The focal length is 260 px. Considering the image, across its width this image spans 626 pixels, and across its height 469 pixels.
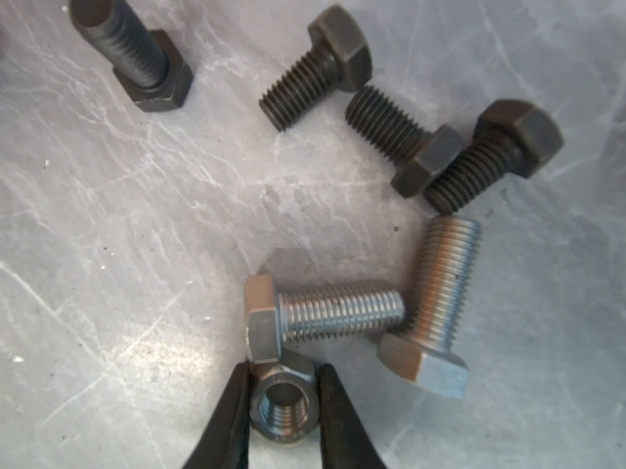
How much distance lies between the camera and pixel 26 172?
0.085 m

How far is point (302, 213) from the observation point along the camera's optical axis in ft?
0.313

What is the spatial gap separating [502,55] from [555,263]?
7.2 centimetres

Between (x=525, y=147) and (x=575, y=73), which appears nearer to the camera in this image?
(x=525, y=147)

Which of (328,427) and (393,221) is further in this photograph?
(393,221)

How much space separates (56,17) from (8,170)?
2.17 inches

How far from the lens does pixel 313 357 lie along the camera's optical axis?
9.9cm

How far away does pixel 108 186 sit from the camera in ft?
0.289

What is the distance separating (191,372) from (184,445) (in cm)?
2.7

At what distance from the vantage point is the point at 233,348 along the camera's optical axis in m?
0.096

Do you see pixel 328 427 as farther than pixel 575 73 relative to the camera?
No

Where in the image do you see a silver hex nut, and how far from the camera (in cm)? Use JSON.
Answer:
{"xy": [286, 401], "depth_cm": 9.2}

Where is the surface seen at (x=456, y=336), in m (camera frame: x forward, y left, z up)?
(0.104, -0.052, -0.035)

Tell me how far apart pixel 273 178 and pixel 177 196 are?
0.116ft

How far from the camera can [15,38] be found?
0.082 m

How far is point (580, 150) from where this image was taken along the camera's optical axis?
0.104 m

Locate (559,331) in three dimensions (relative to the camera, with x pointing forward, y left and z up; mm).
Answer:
(107, -89, -33)

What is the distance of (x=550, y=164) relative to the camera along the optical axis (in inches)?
4.06
